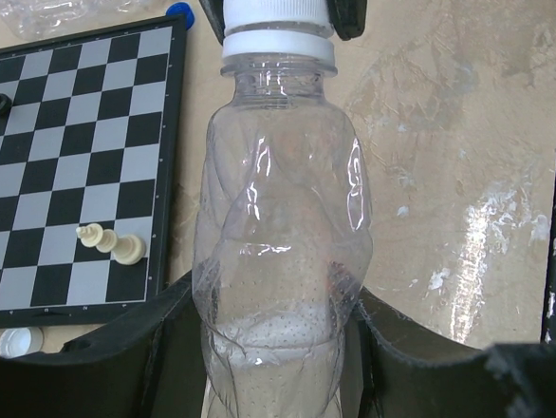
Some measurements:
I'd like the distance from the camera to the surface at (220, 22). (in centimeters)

Maybe 10.3 cm.

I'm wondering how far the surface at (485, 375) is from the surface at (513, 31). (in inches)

My estimate is 15.5 in.

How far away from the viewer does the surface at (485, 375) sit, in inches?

Maybe 1.4 in.

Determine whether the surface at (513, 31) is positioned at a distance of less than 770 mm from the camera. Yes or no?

Yes

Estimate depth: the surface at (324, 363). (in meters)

The depth is 0.090 m.

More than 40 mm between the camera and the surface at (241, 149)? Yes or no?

Yes

